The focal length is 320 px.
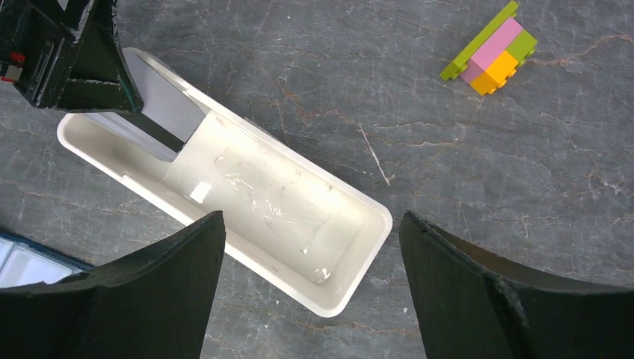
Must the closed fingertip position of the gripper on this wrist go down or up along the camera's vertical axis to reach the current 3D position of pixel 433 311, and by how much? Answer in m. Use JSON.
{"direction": "down", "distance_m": 0.027}

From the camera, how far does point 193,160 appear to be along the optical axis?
1.037ft

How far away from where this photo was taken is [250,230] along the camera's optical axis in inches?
12.18

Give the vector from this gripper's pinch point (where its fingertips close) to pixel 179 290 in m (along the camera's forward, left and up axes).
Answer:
(-0.051, 0.040, -0.017)

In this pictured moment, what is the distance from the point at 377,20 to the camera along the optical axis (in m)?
0.349

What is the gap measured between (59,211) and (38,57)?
0.171 m

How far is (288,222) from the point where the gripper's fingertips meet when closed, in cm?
16.6

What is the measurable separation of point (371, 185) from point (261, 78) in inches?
6.23

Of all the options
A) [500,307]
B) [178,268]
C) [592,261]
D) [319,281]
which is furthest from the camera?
[592,261]

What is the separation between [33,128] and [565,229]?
546 millimetres

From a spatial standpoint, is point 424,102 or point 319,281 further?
point 424,102

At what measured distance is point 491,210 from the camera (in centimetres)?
32.8

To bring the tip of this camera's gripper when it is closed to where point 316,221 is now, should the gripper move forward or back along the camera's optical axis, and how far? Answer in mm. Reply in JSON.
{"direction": "forward", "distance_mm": 163}

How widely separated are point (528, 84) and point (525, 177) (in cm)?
10.3

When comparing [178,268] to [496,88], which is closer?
[178,268]

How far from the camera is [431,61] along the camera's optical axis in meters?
0.346

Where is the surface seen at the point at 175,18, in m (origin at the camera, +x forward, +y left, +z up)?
(0.338, 0.148, 0.171)

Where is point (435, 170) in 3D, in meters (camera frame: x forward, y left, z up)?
(0.331, -0.123, 0.011)

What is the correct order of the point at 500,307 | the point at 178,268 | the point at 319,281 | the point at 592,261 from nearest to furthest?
the point at 500,307, the point at 178,268, the point at 319,281, the point at 592,261

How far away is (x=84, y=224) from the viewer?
1.006 feet

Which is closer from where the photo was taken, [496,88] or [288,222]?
[288,222]

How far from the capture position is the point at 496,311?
2.77 inches

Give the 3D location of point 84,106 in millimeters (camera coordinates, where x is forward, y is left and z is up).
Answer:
(227, 164, 52)

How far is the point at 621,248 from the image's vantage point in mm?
330

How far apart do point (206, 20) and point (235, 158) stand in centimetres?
15.3

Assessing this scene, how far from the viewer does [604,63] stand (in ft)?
1.169

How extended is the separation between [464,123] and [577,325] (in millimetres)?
320
